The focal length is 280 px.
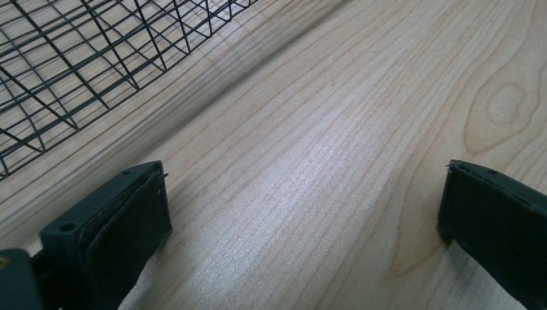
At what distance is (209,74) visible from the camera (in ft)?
0.41

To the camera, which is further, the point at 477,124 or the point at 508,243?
the point at 477,124

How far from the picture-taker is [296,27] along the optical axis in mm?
138

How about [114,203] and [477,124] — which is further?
[477,124]

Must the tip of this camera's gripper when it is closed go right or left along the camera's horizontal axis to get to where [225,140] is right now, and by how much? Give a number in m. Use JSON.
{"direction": "left", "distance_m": 0.029}

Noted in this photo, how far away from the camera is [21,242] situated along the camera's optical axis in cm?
9.3

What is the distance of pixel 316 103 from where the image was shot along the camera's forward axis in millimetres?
118

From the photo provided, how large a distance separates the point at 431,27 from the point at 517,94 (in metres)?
0.05

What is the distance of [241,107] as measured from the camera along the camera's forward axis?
0.12 meters

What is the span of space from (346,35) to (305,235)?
9.8 cm

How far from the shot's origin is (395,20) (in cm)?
14.1

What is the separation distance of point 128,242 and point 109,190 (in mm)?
13

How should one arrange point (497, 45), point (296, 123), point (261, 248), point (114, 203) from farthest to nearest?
point (497, 45) → point (296, 123) → point (261, 248) → point (114, 203)

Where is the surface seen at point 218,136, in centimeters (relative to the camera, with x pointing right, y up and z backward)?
(-2.2, 0.8, -11.1)

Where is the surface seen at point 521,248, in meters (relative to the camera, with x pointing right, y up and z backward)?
(0.055, -0.021, -0.062)

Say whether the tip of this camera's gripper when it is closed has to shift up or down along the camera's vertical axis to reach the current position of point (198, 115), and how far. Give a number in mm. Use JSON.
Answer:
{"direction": "up", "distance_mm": 24}

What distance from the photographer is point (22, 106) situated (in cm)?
11.7

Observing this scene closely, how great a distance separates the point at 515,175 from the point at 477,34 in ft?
0.25

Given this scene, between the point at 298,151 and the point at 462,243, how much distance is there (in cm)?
5.9

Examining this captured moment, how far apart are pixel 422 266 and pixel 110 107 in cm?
13.1

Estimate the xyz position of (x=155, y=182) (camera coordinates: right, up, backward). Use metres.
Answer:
(-0.032, -0.007, -0.076)

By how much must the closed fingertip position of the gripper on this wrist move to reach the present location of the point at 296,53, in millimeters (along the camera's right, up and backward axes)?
(1, 55, -17)

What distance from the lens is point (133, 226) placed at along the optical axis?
67 millimetres

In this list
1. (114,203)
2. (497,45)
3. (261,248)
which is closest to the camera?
(114,203)

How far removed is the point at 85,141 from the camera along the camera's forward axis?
11.0 centimetres

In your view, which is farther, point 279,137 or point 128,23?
point 128,23

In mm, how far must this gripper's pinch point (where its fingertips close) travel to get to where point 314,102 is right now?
31
